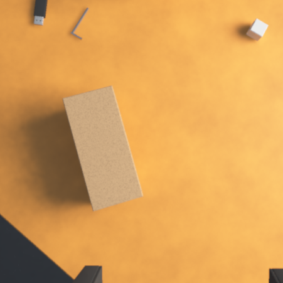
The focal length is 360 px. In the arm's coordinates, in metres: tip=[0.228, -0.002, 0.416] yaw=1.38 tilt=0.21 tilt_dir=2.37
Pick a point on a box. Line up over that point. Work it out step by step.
Box: pixel (102, 147)
Going straight down, the gripper lands at: (151, 197)
Error right in the picture ~ -0.064 m
Error up in the picture ~ 0.069 m
Picture right, in the arm's axes = (cos(yaw), sin(yaw)) = (cos(1.38), sin(1.38)) = (0.190, 0.982)
Picture up, in the arm's axes = (-sin(yaw), cos(yaw)) = (-0.982, 0.190)
Move = error right * picture right + error up * picture up = -0.064 * (0.190, 0.982) + 0.069 * (-0.982, 0.190) = (-0.080, -0.050) m
New position = tip + move = (0.228, -0.002) + (-0.080, -0.050) = (0.148, -0.052) m
Distance to move = sqrt((-0.080)**2 + (-0.050)**2) = 0.094 m
Already lined up (within 0.02 m)? 0.094 >= 0.02, so no
